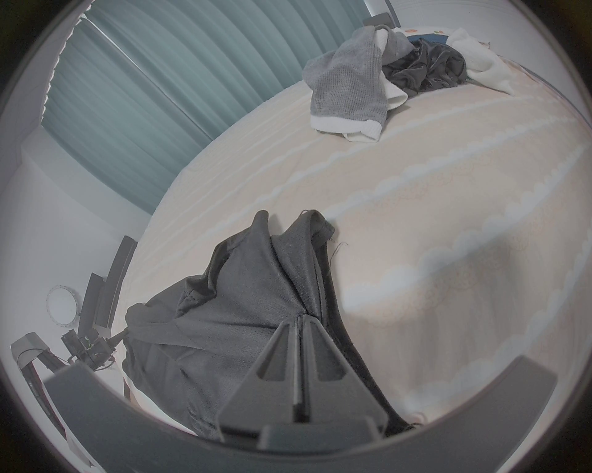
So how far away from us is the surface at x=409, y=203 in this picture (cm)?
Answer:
11.1 cm
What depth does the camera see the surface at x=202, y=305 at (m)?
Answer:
0.151 m
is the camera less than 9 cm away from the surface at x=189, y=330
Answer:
no
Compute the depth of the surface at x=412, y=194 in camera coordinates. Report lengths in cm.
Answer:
11.3 cm
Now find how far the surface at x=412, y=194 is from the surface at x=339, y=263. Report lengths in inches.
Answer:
3.3 in
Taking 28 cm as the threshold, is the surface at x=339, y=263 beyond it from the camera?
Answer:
no
